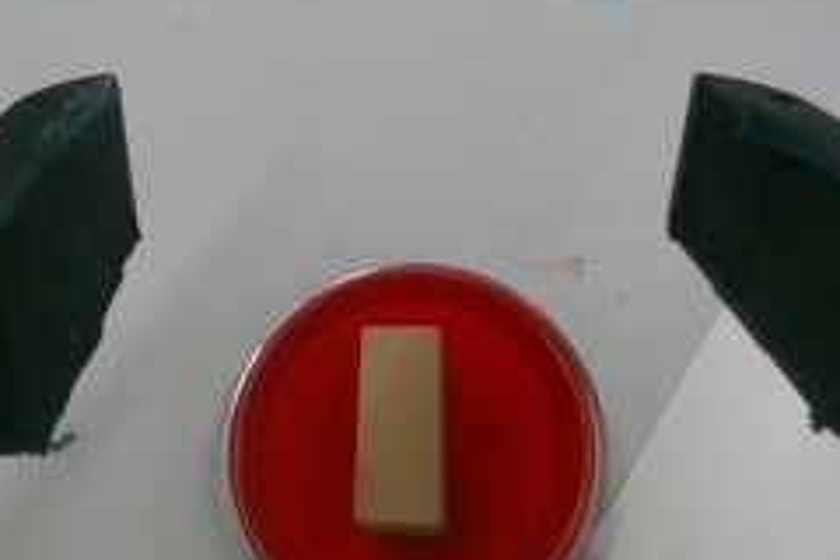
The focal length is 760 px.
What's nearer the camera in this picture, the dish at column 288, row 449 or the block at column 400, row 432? Looks like the block.
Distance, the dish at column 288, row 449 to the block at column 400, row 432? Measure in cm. That's roughly 3.6 cm.
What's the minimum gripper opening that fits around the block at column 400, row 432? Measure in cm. That'd be about 1.5 cm.
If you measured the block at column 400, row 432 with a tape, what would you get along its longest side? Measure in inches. My estimate is 1.4 in.
